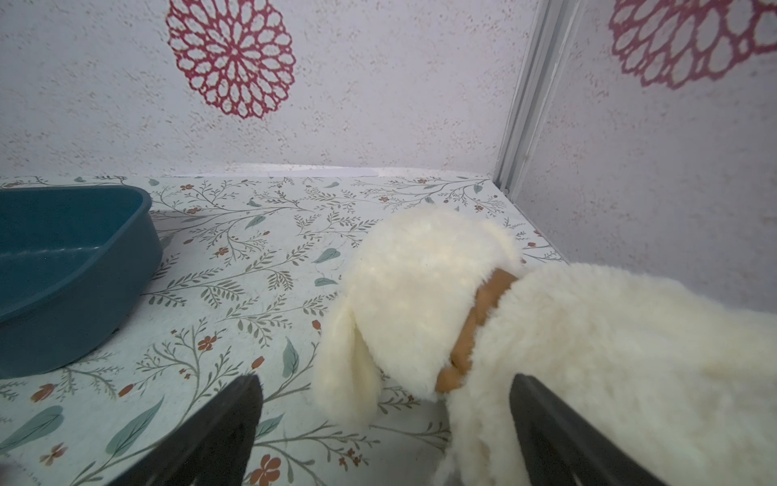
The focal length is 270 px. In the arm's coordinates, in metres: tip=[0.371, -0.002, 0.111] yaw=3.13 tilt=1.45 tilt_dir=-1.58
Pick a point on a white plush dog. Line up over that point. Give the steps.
White plush dog: pixel (659, 363)
Going straight down, the gripper lands: below the image
Gap right in the image ≈ 0.100 m
Gap up in the image ≈ 0.009 m
Image right, in the arm's axes = (cos(yaw), sin(yaw)) = (cos(3.13), sin(3.13)) = (-1.000, 0.012)
Image up, in the arm's axes = (-sin(yaw), cos(yaw)) = (-0.012, -1.000)
Move = gap right × image right + gap up × image up = 0.100 × (-1.000, 0.012) + 0.009 × (-0.012, -1.000) = (-0.100, -0.008) m
New position = tip + move = (0.371, -0.002) + (-0.100, -0.008) = (0.271, -0.010) m
Length of the move = √((-0.100)² + (-0.008)²) = 0.100 m
Already lined up (within 0.02 m)? 0.100 ≥ 0.02, so no
